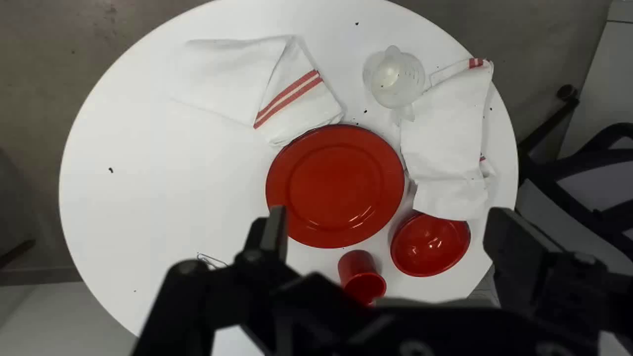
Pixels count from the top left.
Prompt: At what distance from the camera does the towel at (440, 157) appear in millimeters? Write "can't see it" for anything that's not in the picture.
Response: Estimated at 668 millimeters.

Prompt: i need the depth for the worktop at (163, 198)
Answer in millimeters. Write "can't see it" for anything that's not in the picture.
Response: About 663 millimeters from the camera.

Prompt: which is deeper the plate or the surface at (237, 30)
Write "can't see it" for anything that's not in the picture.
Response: It would be the plate.

